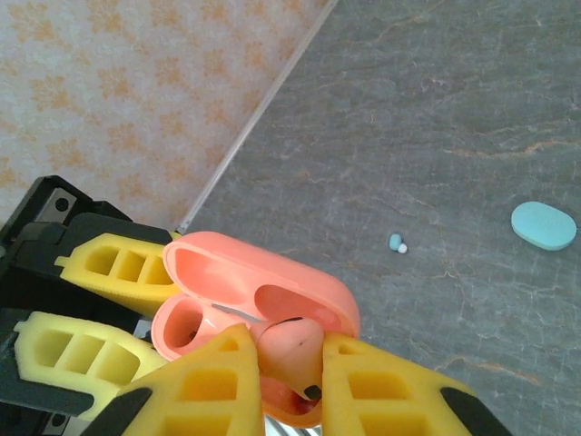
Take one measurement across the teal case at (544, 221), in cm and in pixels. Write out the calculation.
Actual size ≈ 4.5 cm
Edges: (535, 245), (551, 206)
Apparent size = √((551 - 535)² + (245 - 206)²) = 42 px
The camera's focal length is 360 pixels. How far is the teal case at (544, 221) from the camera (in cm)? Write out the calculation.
Depth = focal length × actual size / apparent size = 360 × 4.5 / 42 = 38.6 cm
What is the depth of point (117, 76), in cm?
57.5
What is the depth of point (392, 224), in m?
0.480
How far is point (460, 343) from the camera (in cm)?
39.0
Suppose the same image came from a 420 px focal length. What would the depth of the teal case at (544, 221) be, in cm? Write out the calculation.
Depth = focal length × actual size / apparent size = 420 × 4.5 / 42 = 45.0 cm
